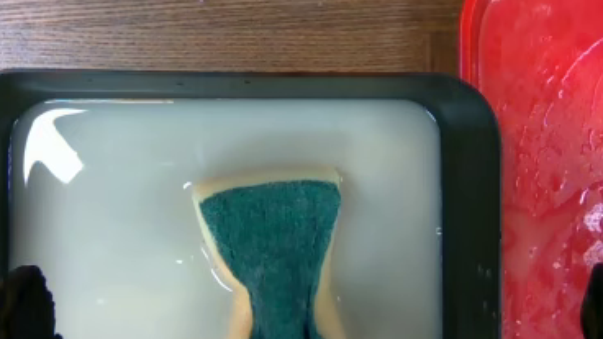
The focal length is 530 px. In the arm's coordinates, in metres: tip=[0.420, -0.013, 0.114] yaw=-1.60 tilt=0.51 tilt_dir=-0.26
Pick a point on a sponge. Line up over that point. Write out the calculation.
Sponge: pixel (269, 212)
Spot straight below the gripper: (282, 214)
Error right in the picture ~ -0.005 m
Error up in the picture ~ 0.001 m
Picture right, in the arm's axes = (cos(yaw), sin(yaw)) = (cos(-1.60), sin(-1.60)) = (-0.029, -1.000)
Picture up, in the arm's axes = (-sin(yaw), cos(yaw)) = (1.000, -0.029)
Move = error right * picture right + error up * picture up = -0.005 * (-0.029, -1.000) + 0.001 * (1.000, -0.029) = (0.001, 0.005) m
New position = tip + move = (0.420, -0.013) + (0.001, 0.005) = (0.421, -0.008) m
Distance to move = sqrt(0.001**2 + 0.005**2) = 0.005 m
Lined up to begin with (within 0.02 m)? 0.005 < 0.02, so yes
